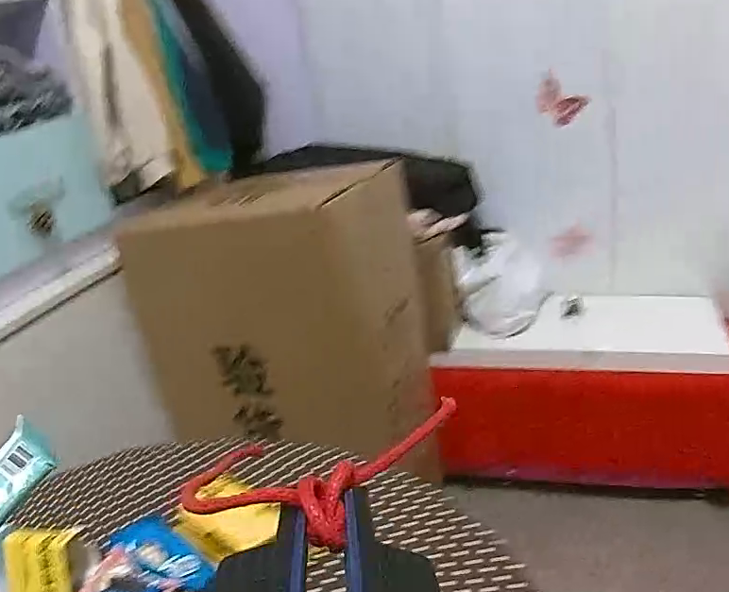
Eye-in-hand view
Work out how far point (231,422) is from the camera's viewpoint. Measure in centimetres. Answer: 105.8 centimetres
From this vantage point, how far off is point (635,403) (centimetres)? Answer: 112.1 centimetres
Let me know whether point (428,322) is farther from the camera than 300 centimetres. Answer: nope
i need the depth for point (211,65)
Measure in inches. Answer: 49.5 inches
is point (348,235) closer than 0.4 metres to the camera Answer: nope
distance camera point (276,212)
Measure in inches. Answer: 33.0 inches
